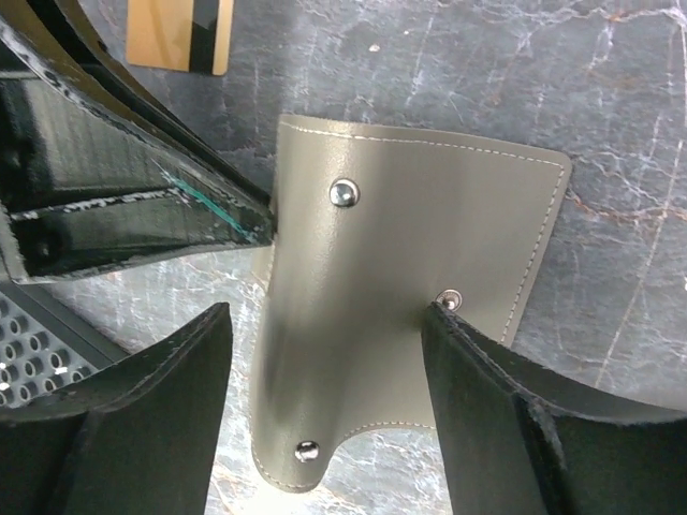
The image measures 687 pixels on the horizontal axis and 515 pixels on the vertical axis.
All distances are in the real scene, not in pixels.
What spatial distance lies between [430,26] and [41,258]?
144mm

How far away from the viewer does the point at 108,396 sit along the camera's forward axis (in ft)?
0.244

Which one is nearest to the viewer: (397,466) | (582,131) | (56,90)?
(56,90)

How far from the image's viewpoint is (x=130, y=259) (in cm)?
14.6

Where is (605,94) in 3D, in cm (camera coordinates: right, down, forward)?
(7.6, -4.7, 13.6)

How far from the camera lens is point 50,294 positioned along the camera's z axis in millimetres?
247

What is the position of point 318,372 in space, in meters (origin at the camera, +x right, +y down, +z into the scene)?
(-0.008, 0.034, 0.137)

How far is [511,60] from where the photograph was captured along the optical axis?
144mm

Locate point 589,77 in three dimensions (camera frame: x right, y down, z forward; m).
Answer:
(0.072, -0.053, 0.137)

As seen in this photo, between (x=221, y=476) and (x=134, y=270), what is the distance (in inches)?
4.26

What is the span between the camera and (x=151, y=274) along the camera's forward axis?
8.52 inches

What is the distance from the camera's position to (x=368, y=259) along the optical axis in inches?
5.11

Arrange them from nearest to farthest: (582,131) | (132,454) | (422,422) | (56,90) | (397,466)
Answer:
(132,454), (56,90), (582,131), (422,422), (397,466)

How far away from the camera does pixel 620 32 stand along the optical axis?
0.132 m

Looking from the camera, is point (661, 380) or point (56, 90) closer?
point (56, 90)

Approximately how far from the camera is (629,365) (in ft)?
0.478

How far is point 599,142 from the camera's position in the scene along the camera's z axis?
138 mm

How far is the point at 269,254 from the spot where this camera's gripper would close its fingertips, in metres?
0.028

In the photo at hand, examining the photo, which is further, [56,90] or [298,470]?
[298,470]

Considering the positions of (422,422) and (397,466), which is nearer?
(422,422)

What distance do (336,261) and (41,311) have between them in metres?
0.188

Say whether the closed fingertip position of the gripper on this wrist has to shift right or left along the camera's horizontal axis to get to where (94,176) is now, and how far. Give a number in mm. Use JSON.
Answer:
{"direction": "left", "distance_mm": 67}

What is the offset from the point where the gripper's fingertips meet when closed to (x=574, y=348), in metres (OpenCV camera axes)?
(0.080, 0.012, 0.002)

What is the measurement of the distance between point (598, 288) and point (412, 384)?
6.5cm

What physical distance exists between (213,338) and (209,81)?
4.54 inches

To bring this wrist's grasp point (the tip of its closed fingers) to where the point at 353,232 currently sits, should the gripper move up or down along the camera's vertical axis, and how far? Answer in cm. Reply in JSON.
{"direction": "up", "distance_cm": 2.4}

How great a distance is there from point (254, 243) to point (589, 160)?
10.6 cm
